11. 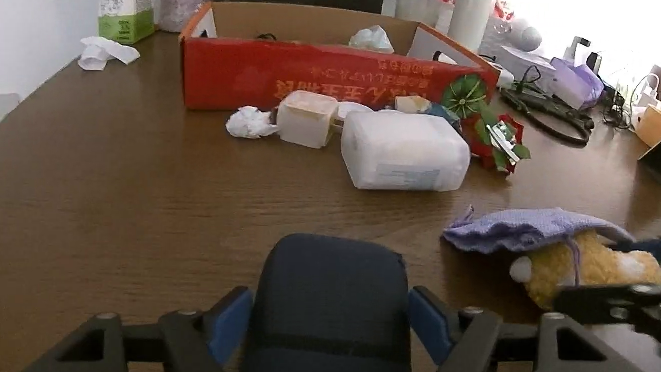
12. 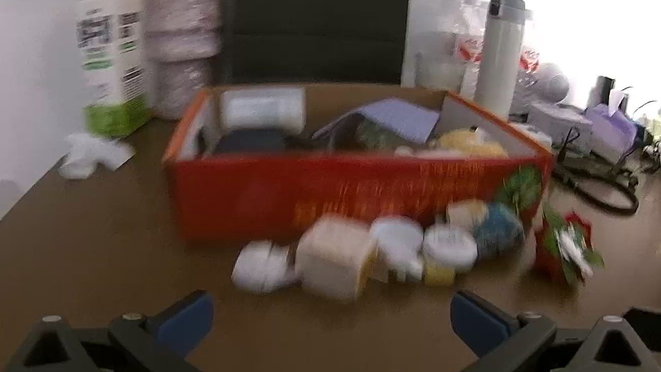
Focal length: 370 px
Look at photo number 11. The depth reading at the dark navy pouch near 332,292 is 140 millimeters.
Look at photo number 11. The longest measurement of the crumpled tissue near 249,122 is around 39 millimeters.
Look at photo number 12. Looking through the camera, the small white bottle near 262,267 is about 229 millimeters away.
